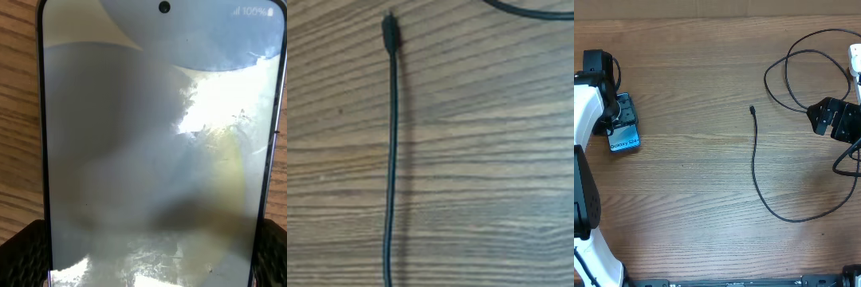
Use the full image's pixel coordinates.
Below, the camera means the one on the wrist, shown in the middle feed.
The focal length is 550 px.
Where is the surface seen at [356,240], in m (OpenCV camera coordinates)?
(-0.049, 0.065, 0.381)

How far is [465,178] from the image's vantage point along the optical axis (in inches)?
13.74

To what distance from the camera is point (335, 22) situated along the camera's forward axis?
39.9cm

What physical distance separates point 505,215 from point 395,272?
85mm

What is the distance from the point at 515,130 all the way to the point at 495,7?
0.264 ft

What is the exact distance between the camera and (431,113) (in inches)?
14.23

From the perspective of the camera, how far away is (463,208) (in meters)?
0.348

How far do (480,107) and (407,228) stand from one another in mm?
93

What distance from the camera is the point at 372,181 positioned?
378 millimetres

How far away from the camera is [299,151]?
0.405m

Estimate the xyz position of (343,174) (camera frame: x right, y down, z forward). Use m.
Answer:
(-0.060, 0.021, 0.388)

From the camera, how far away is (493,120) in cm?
34.3

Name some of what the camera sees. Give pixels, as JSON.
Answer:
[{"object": "cable", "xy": [394, 181]}]

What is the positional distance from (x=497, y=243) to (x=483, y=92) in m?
0.094

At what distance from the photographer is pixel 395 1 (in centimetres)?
37.8
